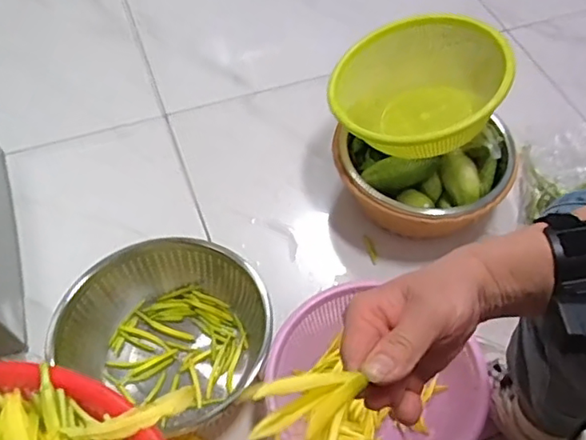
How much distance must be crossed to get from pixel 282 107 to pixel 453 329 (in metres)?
0.879

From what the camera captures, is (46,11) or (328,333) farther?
(46,11)

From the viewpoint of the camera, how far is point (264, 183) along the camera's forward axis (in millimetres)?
1070

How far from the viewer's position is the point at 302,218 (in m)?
1.038

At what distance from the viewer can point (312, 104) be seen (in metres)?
1.160

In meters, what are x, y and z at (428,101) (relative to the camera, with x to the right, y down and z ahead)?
(0.224, -0.197, 0.960)

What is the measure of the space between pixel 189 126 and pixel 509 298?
833 mm

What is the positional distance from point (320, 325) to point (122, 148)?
0.531m

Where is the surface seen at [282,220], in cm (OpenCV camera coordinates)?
(-1.7, 0.1, 102.8)

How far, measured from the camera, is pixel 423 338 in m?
0.317

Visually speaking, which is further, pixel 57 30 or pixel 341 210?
pixel 57 30

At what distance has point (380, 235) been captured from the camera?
958 mm

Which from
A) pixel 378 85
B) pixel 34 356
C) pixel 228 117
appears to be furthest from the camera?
pixel 228 117

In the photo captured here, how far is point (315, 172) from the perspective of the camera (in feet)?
3.574

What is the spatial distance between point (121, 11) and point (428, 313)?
1097 mm

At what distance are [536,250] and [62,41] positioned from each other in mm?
1119

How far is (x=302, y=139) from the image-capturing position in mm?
1115

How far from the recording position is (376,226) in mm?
965

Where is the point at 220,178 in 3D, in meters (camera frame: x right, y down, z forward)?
(-0.126, -0.072, 1.052)

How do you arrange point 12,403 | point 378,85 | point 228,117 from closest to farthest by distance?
point 12,403
point 378,85
point 228,117

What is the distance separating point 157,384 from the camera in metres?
0.834

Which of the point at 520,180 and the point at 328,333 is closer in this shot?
the point at 328,333

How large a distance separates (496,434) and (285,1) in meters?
1.127
